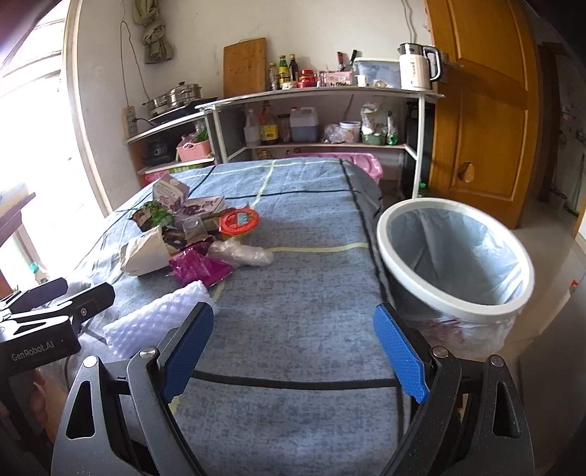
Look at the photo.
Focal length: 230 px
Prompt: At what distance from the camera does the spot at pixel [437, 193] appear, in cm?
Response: 106.5 cm

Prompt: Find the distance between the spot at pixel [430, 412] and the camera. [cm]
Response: 4.0 cm

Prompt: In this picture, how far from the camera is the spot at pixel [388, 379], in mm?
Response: 129 mm

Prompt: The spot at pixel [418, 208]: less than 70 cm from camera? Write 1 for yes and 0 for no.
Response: 1

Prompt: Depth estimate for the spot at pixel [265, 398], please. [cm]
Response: 12.7 cm

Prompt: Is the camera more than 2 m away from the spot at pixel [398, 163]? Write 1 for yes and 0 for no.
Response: 0

